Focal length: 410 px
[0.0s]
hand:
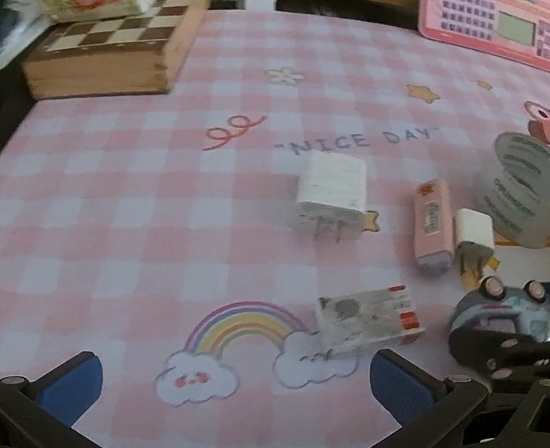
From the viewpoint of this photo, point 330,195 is 9.8 in away.
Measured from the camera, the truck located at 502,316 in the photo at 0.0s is 7.3 in away.
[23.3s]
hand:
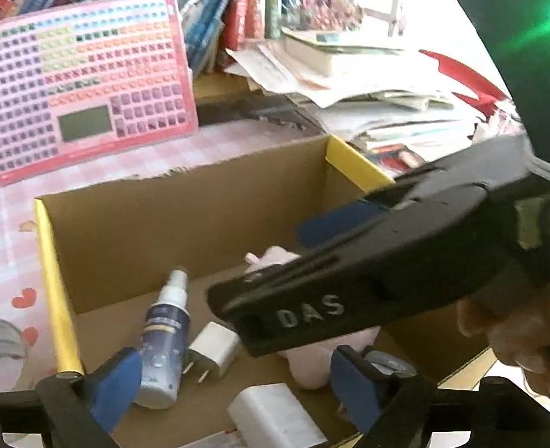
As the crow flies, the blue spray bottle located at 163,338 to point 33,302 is 5.8 in.
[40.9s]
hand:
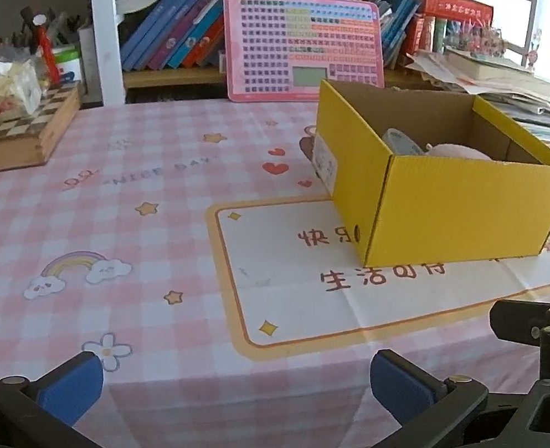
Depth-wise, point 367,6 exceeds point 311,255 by 14.3 in.
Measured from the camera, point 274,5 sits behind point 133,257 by 13.6 in.
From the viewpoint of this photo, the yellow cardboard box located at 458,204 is 14.1 in away.
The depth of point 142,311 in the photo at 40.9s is 12.7 in.
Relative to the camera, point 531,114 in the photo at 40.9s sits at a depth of 27.3 in.
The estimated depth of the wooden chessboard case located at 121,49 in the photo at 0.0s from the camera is 13.0 in.
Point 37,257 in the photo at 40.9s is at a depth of 14.5 in.
